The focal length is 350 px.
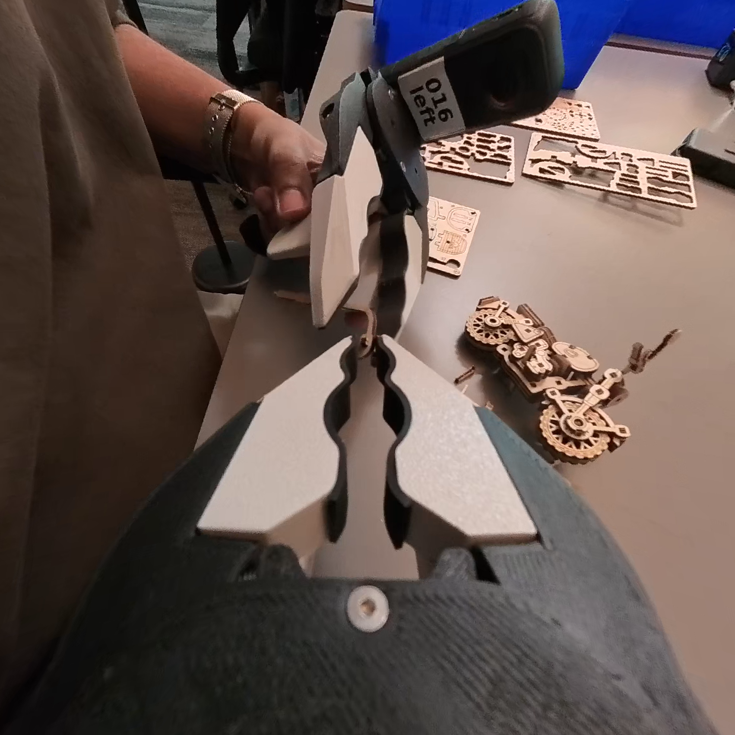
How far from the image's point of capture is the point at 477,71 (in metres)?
0.177

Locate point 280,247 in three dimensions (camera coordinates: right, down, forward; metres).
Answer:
(-0.042, -0.059, 0.171)

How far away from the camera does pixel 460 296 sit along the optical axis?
27.5 cm

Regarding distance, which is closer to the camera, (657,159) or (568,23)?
(657,159)

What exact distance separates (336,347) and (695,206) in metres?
0.421

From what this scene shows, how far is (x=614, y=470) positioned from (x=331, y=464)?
213 mm

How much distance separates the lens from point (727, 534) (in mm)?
198

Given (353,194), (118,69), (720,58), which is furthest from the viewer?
(720,58)

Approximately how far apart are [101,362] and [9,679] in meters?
0.140

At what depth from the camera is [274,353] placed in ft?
0.775

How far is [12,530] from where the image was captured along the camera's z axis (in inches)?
5.08

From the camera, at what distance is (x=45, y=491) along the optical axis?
0.524ft

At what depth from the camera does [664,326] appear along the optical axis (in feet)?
0.903

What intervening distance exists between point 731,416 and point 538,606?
294 mm

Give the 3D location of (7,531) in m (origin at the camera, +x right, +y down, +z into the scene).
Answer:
(-0.132, 0.060, 0.128)

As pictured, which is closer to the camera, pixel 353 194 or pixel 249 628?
pixel 249 628

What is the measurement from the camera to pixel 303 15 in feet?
2.712

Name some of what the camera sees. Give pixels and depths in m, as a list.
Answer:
- part-built wooden motorcycle [546, 384]: 0.206 m
- grey table [698, 524]: 0.200 m
